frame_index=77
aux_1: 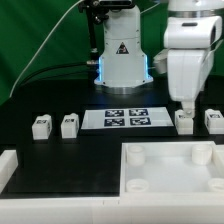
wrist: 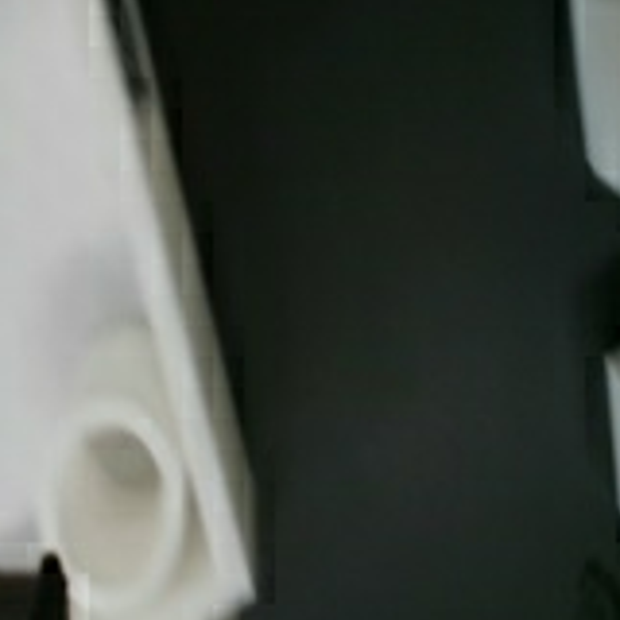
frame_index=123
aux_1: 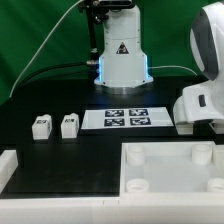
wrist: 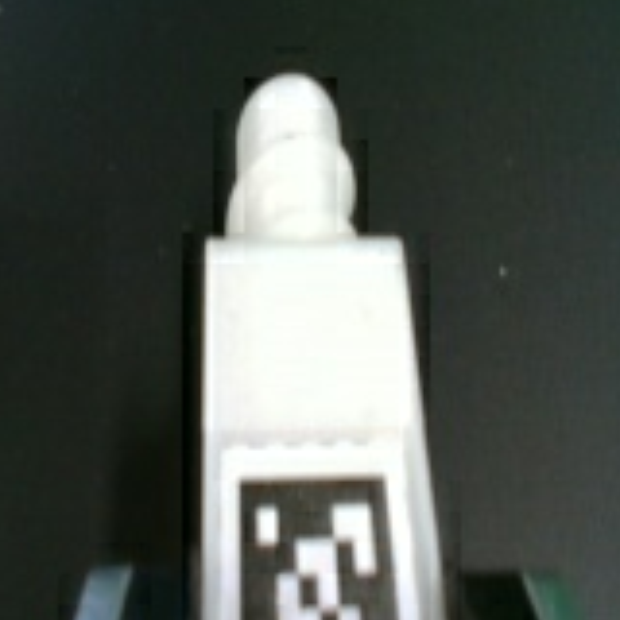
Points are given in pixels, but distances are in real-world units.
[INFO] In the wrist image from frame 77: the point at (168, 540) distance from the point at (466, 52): 9.9 cm
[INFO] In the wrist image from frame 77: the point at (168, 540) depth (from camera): 14.2 cm
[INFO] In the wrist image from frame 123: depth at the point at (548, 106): 15.2 cm
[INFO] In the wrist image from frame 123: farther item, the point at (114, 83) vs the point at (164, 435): the point at (114, 83)
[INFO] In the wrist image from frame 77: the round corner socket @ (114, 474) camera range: 15.2 cm
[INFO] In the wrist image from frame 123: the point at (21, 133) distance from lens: 13.0 cm
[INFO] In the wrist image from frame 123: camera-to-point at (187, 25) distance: 14.6 cm
